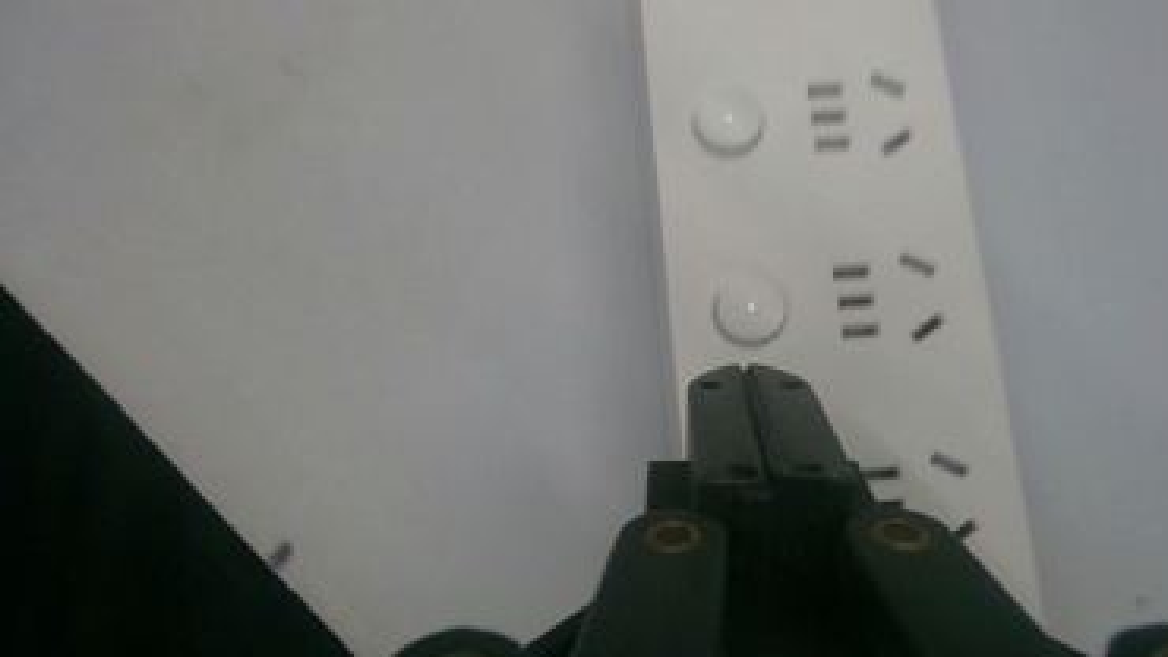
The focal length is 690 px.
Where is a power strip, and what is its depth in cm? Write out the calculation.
Pixel: (825, 282)
Edge pixels: (671, 337), (982, 282)
Size in the image = sqrt((982 - 671)^2 + (337 - 282)^2) = 316 px
True size ≈ 6.6 cm
Distance = focal length * true size / size in the image = 690 * 6.6 / 316 = 14.4 cm
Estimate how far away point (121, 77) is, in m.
0.177
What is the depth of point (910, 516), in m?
0.074
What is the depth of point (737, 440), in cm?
8.7
